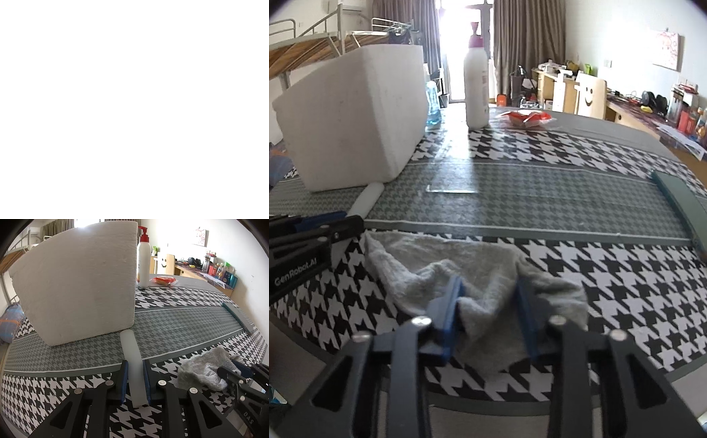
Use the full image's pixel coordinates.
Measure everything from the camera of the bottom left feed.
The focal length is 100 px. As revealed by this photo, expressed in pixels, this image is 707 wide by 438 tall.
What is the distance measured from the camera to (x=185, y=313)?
212 millimetres

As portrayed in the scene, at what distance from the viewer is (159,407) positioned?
95 millimetres

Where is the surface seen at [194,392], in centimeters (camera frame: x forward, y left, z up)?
(6.2, -4.5, -4.3)

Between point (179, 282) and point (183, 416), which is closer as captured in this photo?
point (183, 416)

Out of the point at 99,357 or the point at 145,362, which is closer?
the point at 145,362

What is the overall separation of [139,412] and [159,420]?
2.6 centimetres

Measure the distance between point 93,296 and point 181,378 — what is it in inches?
5.73

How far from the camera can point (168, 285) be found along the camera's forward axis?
0.308 metres

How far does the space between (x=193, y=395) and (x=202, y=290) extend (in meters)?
0.439

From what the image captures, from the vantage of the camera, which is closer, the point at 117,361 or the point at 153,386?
the point at 153,386

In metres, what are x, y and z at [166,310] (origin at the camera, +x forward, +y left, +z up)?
(0.214, -0.067, 0.056)

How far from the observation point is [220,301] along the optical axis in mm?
288

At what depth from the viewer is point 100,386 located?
0.241 feet

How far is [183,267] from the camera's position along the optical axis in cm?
72.8

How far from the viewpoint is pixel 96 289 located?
0.104 m

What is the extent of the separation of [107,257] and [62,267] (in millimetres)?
49

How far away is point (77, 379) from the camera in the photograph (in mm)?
114
